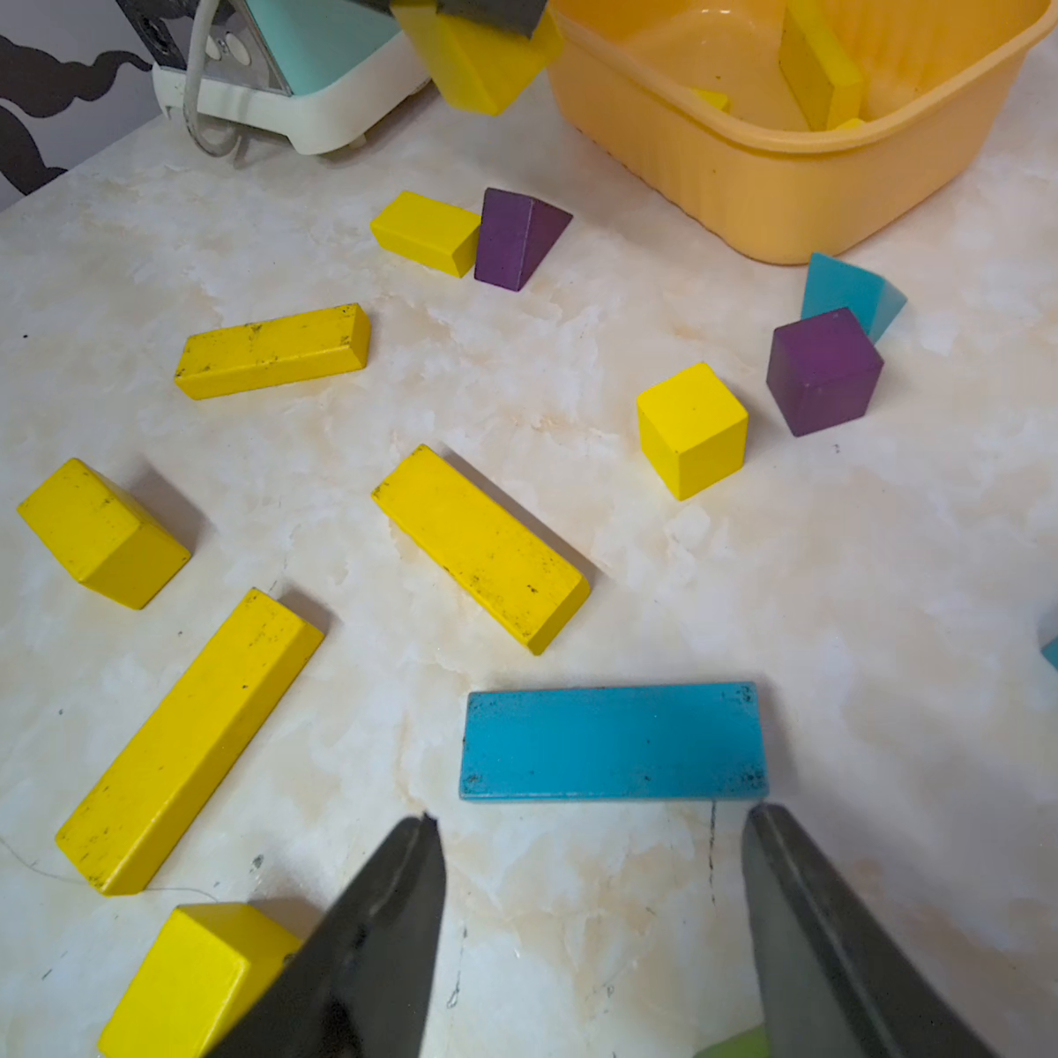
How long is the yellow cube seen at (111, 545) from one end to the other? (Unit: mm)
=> 62 millimeters
